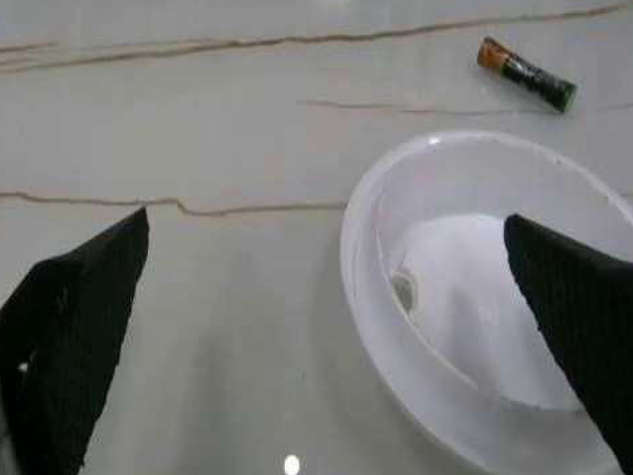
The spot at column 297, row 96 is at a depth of 20.5cm.
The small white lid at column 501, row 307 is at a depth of 14.5cm.
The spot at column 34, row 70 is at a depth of 22.3cm.
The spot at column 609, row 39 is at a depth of 22.4cm.
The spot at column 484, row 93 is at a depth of 20.4cm.
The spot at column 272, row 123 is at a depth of 19.5cm.
